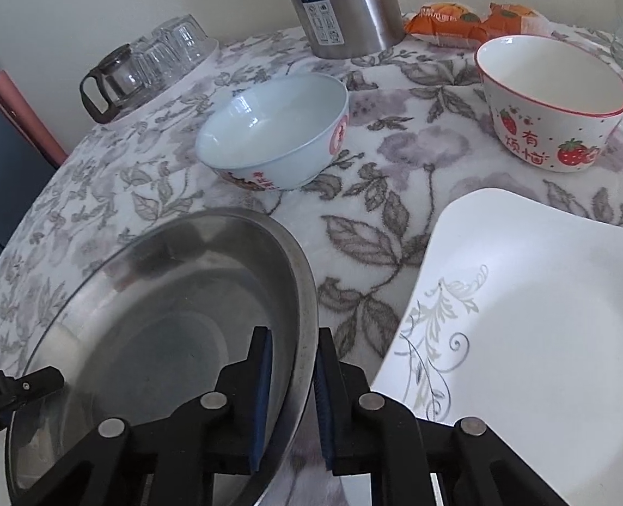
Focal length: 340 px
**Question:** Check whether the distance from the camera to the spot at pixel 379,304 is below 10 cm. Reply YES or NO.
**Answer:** NO

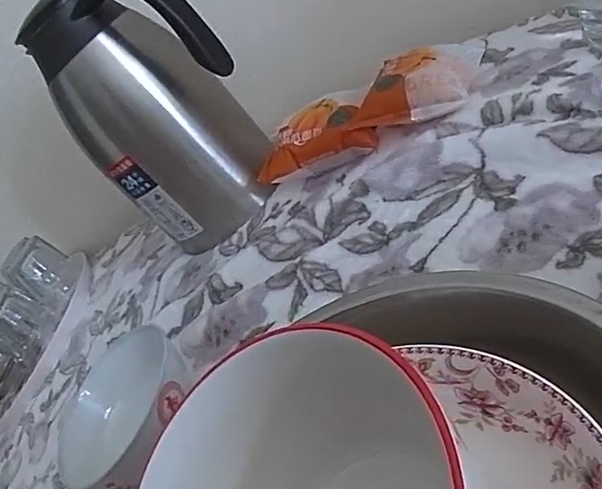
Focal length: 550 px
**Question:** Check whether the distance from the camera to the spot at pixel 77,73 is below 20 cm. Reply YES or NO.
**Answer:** NO

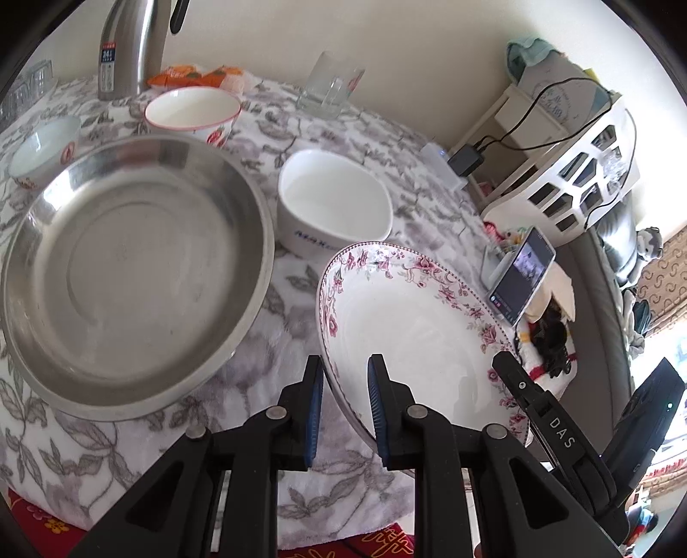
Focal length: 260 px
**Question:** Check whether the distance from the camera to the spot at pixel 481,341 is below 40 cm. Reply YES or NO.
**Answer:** YES

